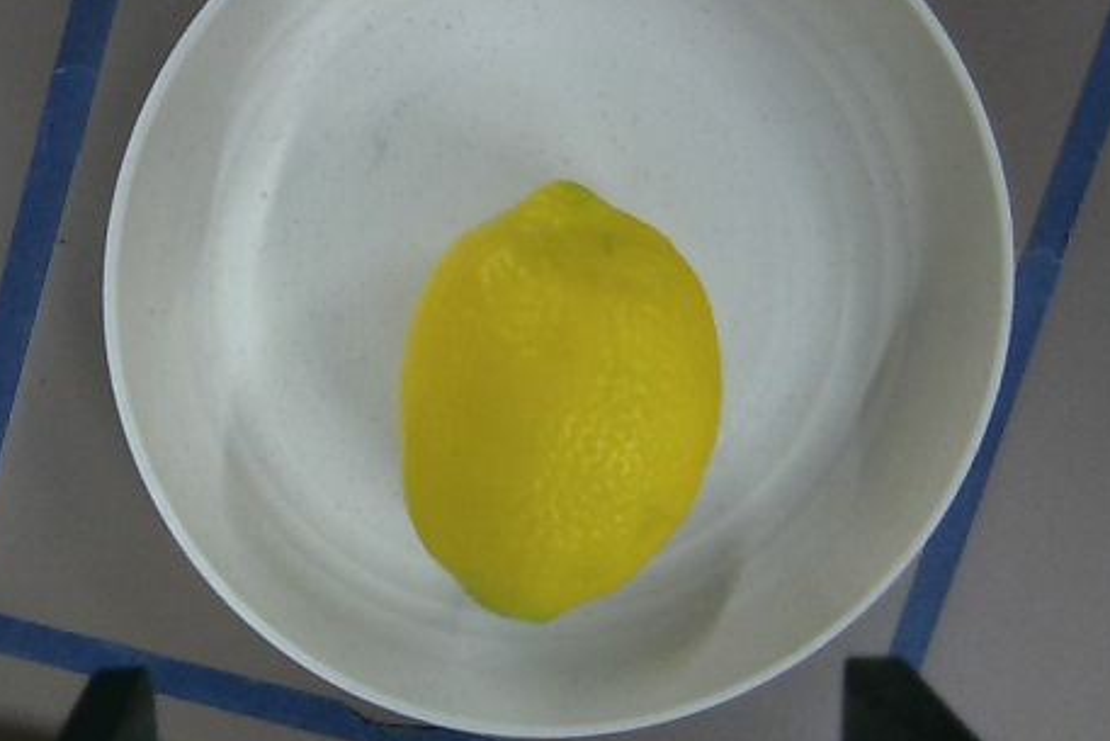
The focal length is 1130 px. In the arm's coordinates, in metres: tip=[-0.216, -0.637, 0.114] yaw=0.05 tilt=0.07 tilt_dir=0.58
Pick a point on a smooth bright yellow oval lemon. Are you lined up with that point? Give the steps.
Smooth bright yellow oval lemon: at (564, 402)
Spot straight below the gripper: (451, 553)
Error right in the picture ≈ 0.021 m
Error up in the picture ≈ 0.031 m
Picture right, in the arm's axes = (cos(yaw), sin(yaw)) = (cos(0.05), sin(0.05)) = (0.999, 0.050)
Picture up, in the arm's axes = (-sin(yaw), cos(yaw)) = (-0.050, 0.999)
Move = error right × picture right + error up × picture up = 0.021 × (0.999, 0.050) + 0.031 × (-0.050, 0.999) = (0.019, 0.032) m
Target = tip + move = (-0.216, -0.637) + (0.019, 0.032) = (-0.197, -0.605) m
Distance to move = √(0.019² + 0.032²) = 0.037 m
Lined up (within 0.02 m)? 0.037 ≥ 0.02, so no
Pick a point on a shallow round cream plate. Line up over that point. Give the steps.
Shallow round cream plate: at (258, 110)
Spot straight below the gripper: (451, 553)
Error right in the picture ≈ -0.037 m
Error up in the picture ≈ 0.090 m
Picture right, in the arm's axes = (cos(yaw), sin(yaw)) = (cos(0.05), sin(0.05)) = (0.999, 0.050)
Picture up, in the arm's axes = (-sin(yaw), cos(yaw)) = (-0.050, 0.999)
Move = error right × picture right + error up × picture up = -0.037 × (0.999, 0.050) + 0.090 × (-0.050, 0.999) = (-0.041, 0.088) m
Target = tip + move = (-0.216, -0.637) + (-0.041, 0.088) = (-0.257, -0.549) m
Distance to move = √((-0.041)² + 0.088²) = 0.097 m
Lined up already (within 0.02 m)? 0.097 ≥ 0.02, so no
